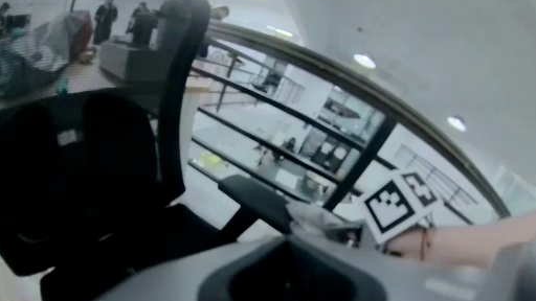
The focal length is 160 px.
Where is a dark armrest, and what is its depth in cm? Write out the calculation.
Pixel: (257, 200)
Endpoints: (219, 181), (289, 223)
Size in the image = √((289 − 219)² + (223 − 181)²) = 82 px
Actual size ≈ 17.9 cm
Depth = focal length × actual size / size in the image = 160 × 17.9 / 82 = 34.9 cm
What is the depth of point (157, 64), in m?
0.233
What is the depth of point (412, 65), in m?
2.974
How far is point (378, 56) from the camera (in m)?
3.517
